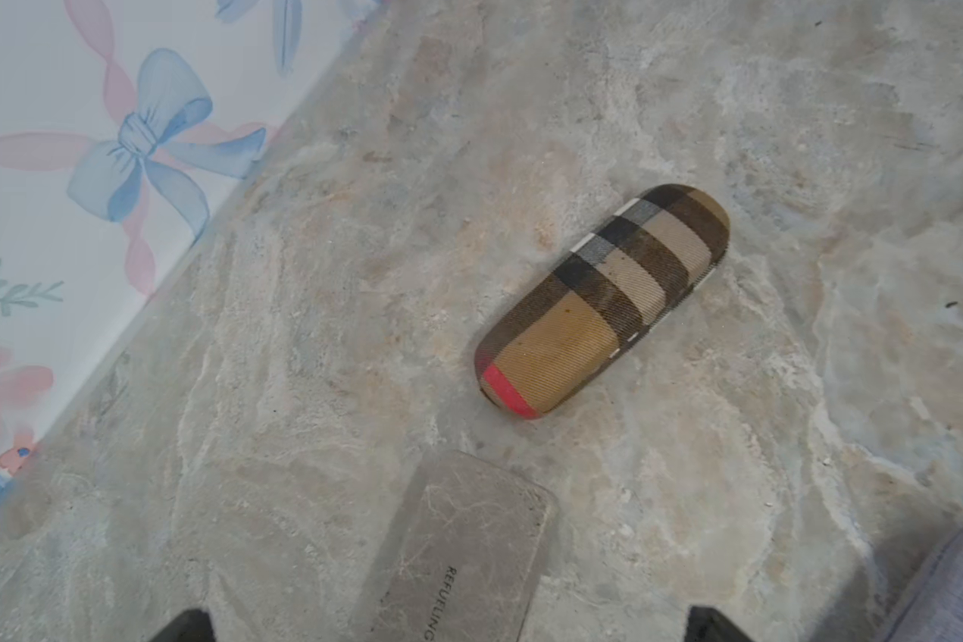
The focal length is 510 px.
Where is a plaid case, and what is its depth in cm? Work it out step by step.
Location: (632, 269)
Edges: (490, 399), (710, 197)
Span in pixels = √((710 − 490)² + (399 − 197)²) = 299 px
Physical span ≈ 16.0 cm
Depth = focal length × physical span ÷ span in pixels = 510 × 16.0 ÷ 299 = 27.3 cm
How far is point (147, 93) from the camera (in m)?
0.421
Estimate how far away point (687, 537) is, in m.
0.246
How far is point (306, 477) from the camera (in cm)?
33.2
